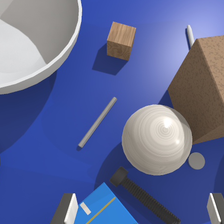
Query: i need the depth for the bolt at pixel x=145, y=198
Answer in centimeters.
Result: ~20.9 centimeters
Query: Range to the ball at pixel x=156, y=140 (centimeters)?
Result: ~17.6 centimeters
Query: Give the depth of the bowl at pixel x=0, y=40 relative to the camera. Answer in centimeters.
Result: ~27.6 centimeters
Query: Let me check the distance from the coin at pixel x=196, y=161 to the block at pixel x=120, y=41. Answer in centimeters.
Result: ~15.9 centimeters
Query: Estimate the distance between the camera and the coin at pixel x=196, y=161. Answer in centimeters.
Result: ~23.3 centimeters
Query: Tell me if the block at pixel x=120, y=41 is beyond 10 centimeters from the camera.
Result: yep
